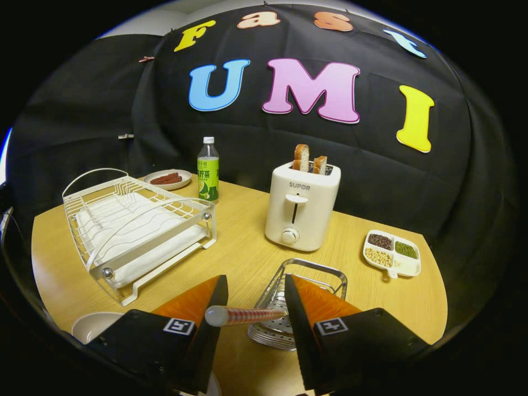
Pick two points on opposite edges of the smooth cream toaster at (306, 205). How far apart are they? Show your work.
Actual span ≈ 11.1 cm
Edges: (269, 198), (331, 210)
Apparent span = √((331 − 269)² + (210 − 198)²) = 63 px
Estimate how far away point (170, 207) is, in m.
0.446
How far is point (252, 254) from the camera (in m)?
0.316
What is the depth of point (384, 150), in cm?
48.1
